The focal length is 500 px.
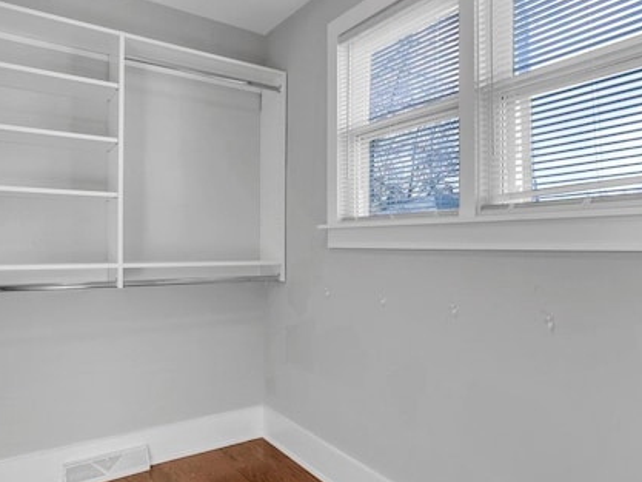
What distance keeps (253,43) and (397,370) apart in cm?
218

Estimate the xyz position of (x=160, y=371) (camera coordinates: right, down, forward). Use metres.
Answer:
(-0.86, 0.71, 2.82)

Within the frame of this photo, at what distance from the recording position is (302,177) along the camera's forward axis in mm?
2702

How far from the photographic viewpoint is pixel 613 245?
1.26 m

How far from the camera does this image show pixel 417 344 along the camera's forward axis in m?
1.92

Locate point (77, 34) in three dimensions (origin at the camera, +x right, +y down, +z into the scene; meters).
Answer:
(-1.09, -0.93, 2.40)

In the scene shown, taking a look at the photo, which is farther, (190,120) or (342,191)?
(190,120)

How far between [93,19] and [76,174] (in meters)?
0.80

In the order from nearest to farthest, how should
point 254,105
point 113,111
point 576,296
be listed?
point 576,296 → point 113,111 → point 254,105

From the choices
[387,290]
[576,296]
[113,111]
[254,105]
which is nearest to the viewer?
[576,296]

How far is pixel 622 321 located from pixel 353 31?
173 centimetres

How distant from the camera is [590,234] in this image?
131cm

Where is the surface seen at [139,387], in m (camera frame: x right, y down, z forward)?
(-0.95, 0.78, 2.76)

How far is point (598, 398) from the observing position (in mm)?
1312

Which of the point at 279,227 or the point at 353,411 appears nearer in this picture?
the point at 353,411

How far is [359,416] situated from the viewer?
88.6 inches

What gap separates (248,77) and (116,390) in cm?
183

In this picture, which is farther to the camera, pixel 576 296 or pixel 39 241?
pixel 39 241

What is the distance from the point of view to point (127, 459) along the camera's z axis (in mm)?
2641

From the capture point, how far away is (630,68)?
1273 mm

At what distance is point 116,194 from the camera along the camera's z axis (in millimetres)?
2335

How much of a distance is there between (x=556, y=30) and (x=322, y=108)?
1274mm

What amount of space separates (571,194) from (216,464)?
2.26 meters
